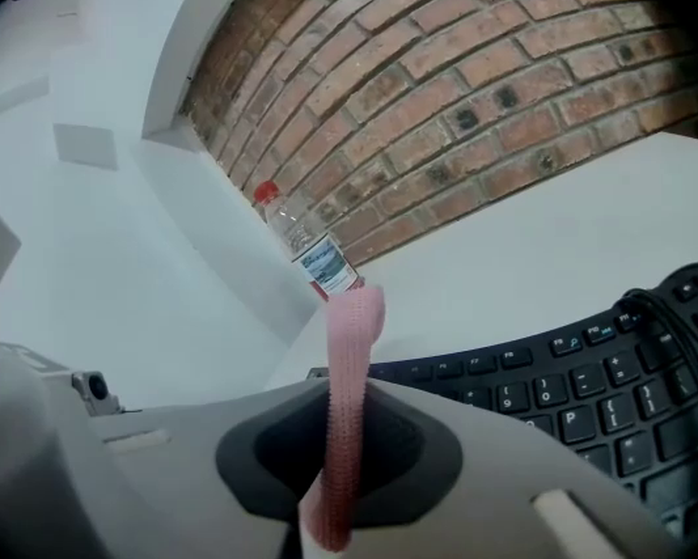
Of point (367, 210) and point (478, 122), the one in front from the camera's view is point (478, 122).
Seen from the camera, of point (419, 304) and point (309, 151) the further one is point (309, 151).
The range from the camera to point (500, 389) is eight centimetres.
